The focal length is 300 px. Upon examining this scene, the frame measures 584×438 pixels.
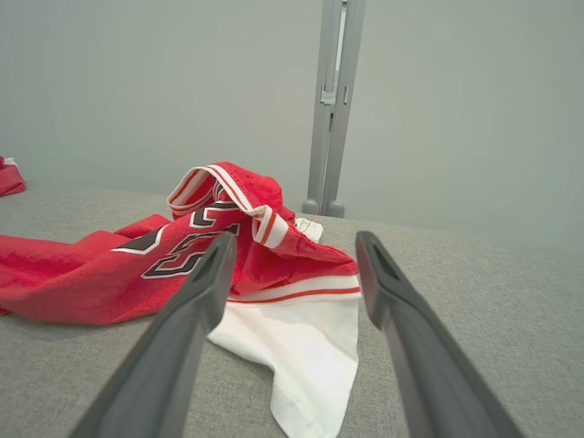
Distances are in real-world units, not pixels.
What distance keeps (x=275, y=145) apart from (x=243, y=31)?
24.1 cm

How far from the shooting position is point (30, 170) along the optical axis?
0.822m

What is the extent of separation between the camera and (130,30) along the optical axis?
61.2 cm

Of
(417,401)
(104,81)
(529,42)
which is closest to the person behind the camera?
(417,401)

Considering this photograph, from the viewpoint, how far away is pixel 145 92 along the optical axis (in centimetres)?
67.3

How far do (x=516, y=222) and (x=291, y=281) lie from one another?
0.712 meters

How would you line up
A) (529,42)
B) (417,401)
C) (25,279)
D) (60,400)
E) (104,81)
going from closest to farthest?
(417,401) < (60,400) < (25,279) < (529,42) < (104,81)

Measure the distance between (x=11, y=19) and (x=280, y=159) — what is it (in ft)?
2.287

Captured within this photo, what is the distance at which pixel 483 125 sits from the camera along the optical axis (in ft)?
2.042

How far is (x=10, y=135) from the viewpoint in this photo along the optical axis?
0.774m

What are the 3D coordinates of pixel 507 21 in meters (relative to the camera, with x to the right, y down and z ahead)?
(0.393, -0.360, 0.531)

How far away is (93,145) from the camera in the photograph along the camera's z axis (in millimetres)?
758

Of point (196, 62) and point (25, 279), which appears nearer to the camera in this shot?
point (25, 279)

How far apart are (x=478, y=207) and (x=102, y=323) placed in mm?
771

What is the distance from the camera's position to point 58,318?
0.703 feet

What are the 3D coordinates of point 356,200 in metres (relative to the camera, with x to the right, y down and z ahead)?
(0.160, -0.046, 0.748)

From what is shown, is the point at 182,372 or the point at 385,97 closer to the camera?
the point at 182,372

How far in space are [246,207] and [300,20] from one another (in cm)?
51.8

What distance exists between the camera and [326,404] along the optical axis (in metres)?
0.185

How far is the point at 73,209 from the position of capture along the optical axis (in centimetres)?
39.1

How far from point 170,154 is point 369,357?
27.00 inches

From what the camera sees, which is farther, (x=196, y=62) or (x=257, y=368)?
(x=196, y=62)

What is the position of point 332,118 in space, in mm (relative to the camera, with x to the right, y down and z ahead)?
(89, -221, 659)
